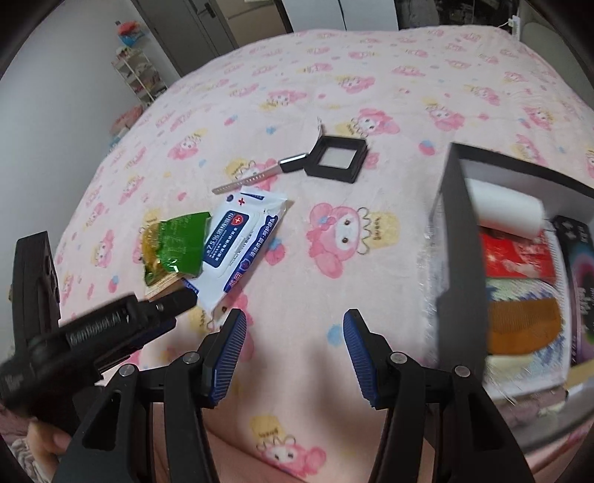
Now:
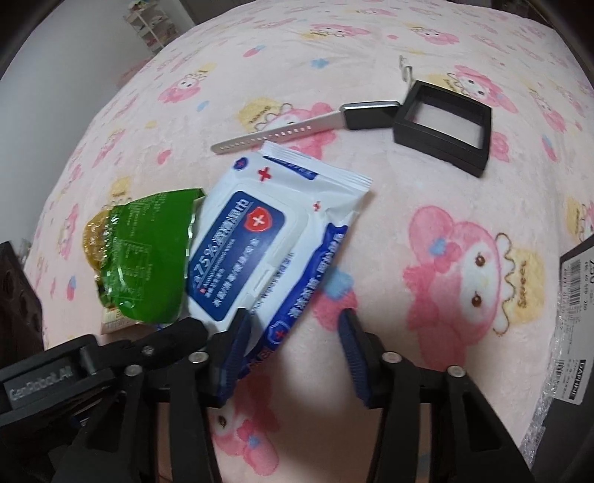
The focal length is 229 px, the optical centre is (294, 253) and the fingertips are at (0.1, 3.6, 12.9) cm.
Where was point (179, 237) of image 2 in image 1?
[199, 235]
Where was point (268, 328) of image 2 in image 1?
[239, 263]
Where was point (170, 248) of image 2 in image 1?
[195, 240]
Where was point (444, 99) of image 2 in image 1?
[339, 142]
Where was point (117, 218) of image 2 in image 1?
[164, 226]
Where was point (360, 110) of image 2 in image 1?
[288, 162]
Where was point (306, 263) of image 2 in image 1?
[257, 232]
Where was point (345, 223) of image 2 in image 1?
[276, 214]
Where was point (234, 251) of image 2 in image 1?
[226, 235]
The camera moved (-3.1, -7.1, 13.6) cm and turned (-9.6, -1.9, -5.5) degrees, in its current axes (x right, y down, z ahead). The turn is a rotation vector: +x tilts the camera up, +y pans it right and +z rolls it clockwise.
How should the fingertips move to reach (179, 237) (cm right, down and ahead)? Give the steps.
Match in image 1: (199, 235)
Lens distortion: small
Without the rotation = (199, 235) rotated by (9.6, 1.9, 5.5) degrees = (209, 187)
Parallax in y = 187 - 237 = -50 px
Pixels from centre = 187 - 253 = -66 px
Depth = (focal length * move down - pixels from centre * move ahead) / parallax = (229 * (-7.1) - (-66) * 13.6) / (-50) = (-1625.9 - (-897.6)) / (-50) = -728.3 / (-50) = 14.6 cm
Right of the camera ~ -8.0 cm
Down from the camera ~ -1.1 cm
Offset = (right, down, depth) - fingertips = (-8.0, -1.1, 14.6) - (0.1, 3.6, 12.9) = (-8.1, -4.7, 1.7) cm
Between the fingers? no
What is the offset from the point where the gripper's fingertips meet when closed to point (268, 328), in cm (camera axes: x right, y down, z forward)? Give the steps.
Match in image 1: (239, 263)
Lens distortion: small
Without the rotation = (239, 263) rotated by (9.6, 1.9, 5.5) degrees = (248, 220)
Parallax in y = 220 - 328 = -108 px
Pixels from centre = 220 - 253 = -33 px
Depth = (focal length * move down - pixels from centre * move ahead) / parallax = (229 * (-7.1) - (-33) * 13.6) / (-108) = (-1625.9 - (-448.8)) / (-108) = -1177.1 / (-108) = 10.9 cm
Right of the camera = (x - centre x) * depth / focal length = (268 - 294) * 10.9 / 229 = -1.2 cm
Down from the camera = (y - centre y) * depth / focal length = (328 - 253) * 10.9 / 229 = 3.6 cm
Offset = (right, down, depth) - fingertips = (-1.2, 3.6, 10.9) - (0.1, 3.6, 12.9) = (-1.3, 0.0, -2.0) cm
Between the fingers? yes
